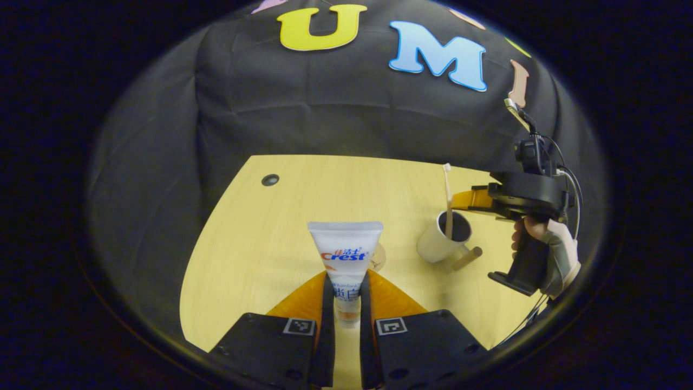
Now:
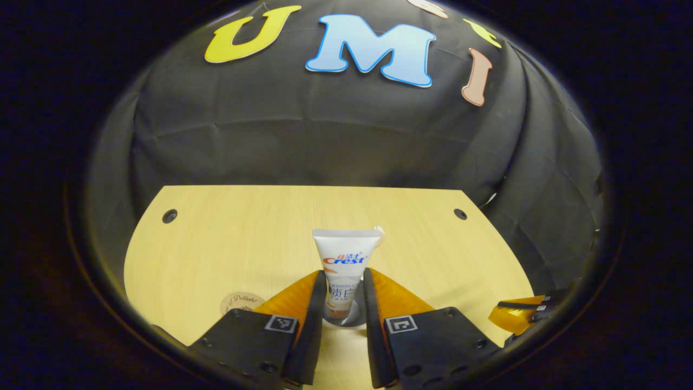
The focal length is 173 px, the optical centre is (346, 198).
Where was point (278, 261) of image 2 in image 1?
[388, 206]
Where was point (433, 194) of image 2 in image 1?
[483, 174]
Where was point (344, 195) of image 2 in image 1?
[423, 167]
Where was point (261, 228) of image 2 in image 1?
[370, 185]
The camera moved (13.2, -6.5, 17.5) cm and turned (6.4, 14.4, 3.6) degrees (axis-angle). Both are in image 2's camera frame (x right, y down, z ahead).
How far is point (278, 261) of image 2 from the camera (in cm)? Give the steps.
In image 1: (388, 206)
Lens distortion: too large to triangulate
Depth ≈ 29.8 cm
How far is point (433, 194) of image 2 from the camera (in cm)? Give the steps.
In image 1: (483, 174)
Lens distortion: too large to triangulate
Depth ≈ 55.8 cm
